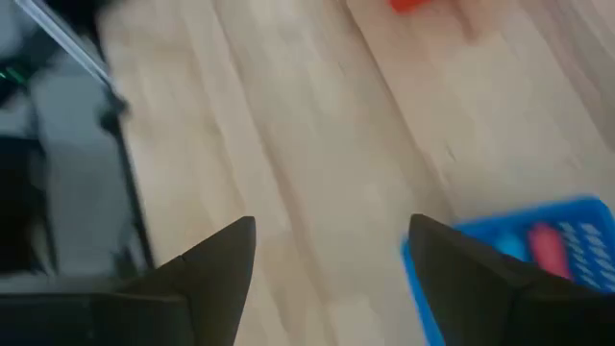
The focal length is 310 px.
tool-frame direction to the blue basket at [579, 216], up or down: Down.
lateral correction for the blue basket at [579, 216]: Right.
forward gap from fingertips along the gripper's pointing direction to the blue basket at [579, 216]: 68 millimeters.
